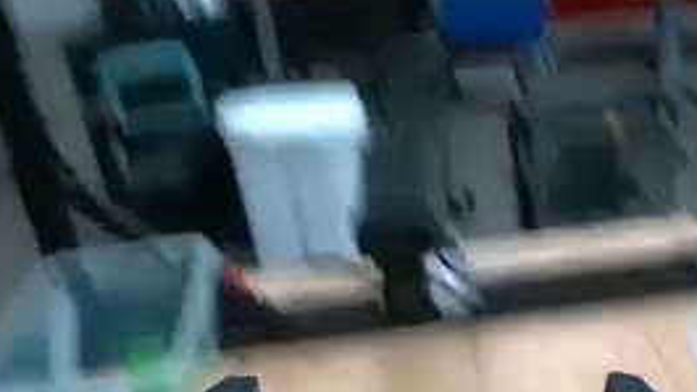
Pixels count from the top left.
1. Could you estimate how far the point at 672,53 is from the camera?
a. 1.1 meters
b. 3.4 meters
c. 2.0 meters
d. 0.7 meters
b
